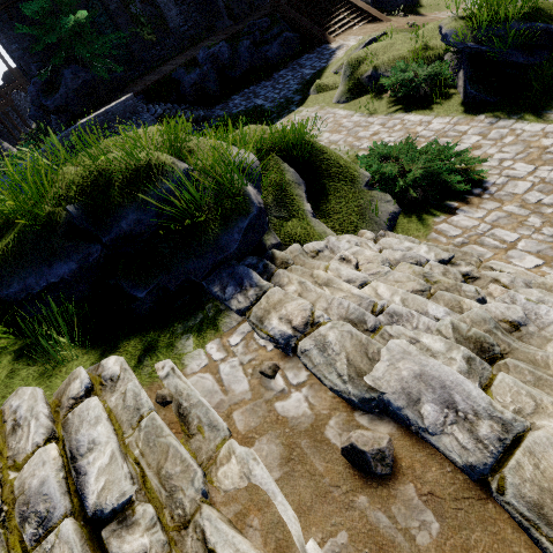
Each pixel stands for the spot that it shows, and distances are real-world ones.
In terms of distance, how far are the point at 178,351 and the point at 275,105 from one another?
1375 centimetres

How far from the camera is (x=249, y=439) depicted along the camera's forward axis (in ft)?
9.34

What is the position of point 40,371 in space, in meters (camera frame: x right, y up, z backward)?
(-2.34, -0.93, -3.56)

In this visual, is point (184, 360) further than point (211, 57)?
No

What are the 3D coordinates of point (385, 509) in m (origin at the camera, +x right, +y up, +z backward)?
(0.61, -1.34, -2.37)

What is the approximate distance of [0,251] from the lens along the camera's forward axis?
4.13m

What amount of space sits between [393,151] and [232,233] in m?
4.30

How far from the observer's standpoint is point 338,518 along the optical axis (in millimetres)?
2367

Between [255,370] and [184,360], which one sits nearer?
[255,370]

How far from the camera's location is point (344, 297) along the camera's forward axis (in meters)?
4.06

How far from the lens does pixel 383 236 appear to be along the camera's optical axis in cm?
613

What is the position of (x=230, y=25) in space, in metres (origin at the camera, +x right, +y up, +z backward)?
(-2.80, 15.33, -20.96)

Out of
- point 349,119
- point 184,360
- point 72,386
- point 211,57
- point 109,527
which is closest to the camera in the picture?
point 109,527

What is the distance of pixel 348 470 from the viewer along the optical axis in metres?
2.57

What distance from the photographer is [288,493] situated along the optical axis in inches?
98.6

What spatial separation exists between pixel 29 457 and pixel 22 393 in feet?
2.17

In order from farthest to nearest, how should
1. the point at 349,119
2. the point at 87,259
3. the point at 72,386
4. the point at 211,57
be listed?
the point at 211,57 > the point at 349,119 > the point at 87,259 > the point at 72,386

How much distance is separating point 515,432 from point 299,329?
1626 millimetres

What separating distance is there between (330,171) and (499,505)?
549cm

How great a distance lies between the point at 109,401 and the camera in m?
3.18

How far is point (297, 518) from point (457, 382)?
4.49 ft

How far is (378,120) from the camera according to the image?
33.8 feet

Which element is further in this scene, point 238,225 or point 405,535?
point 238,225
